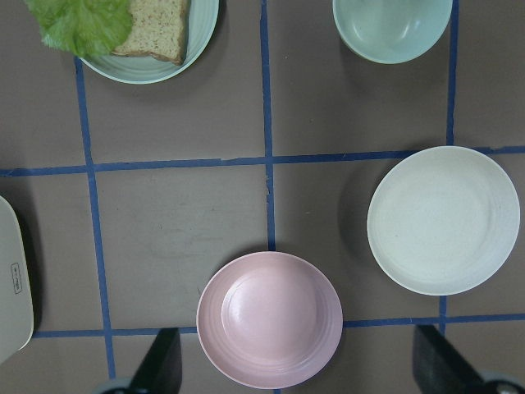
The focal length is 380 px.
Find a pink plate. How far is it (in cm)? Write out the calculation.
Pixel: (270, 318)
Edge pixels: (197, 310), (341, 330)
Span in pixels = sqrt((341 - 197)^2 + (330 - 310)^2) = 145 px
Actual span: about 20.6 cm
Depth = focal length * actual span / span in pixels = 380 * 20.6 / 145 = 54.0 cm
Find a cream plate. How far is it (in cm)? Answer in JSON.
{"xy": [443, 220], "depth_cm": 51.8}
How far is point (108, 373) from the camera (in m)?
0.56
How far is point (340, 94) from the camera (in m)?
0.50
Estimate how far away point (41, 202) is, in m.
0.52
